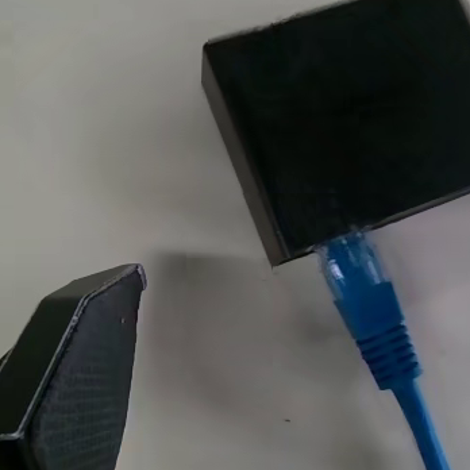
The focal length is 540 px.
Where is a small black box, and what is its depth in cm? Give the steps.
Location: (361, 112)
Opposite edges: (325, 8), (402, 216)
Size in the image = sqrt((402 - 325)**2 + (216 - 8)**2) = 222 px
Real size ~ 4.3 cm
Distance from the camera = focal length * real size / size in the image = 540 * 4.3 / 222 = 10.5 cm
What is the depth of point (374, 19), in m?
0.105
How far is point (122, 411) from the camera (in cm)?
8.6
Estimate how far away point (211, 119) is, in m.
0.118
